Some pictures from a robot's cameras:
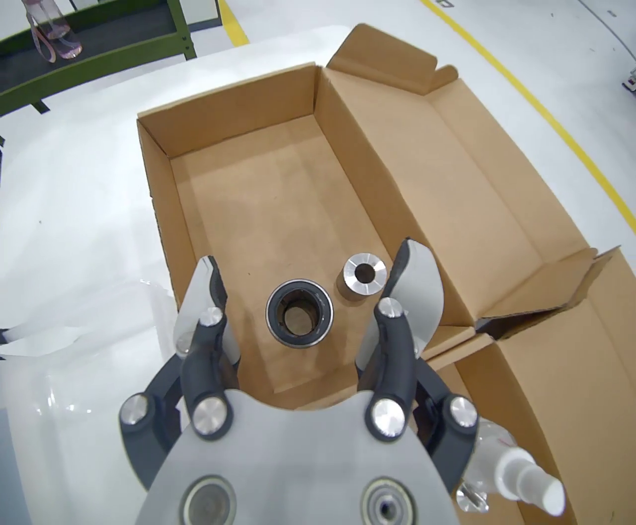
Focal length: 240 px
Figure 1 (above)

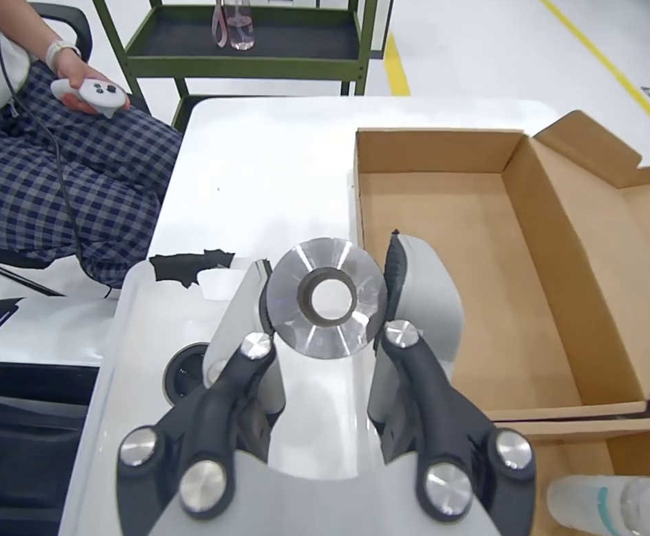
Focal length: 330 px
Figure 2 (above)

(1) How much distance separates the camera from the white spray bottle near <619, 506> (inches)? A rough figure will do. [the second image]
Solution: around 7in
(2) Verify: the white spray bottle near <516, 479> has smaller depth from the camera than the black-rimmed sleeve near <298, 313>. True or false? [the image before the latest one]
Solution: true
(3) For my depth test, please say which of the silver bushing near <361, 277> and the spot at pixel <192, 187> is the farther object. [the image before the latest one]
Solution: the spot at pixel <192, 187>
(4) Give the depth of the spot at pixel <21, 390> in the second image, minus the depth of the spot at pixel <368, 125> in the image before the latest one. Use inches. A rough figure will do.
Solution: 14in
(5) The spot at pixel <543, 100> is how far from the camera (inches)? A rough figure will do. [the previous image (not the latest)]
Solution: around 49in
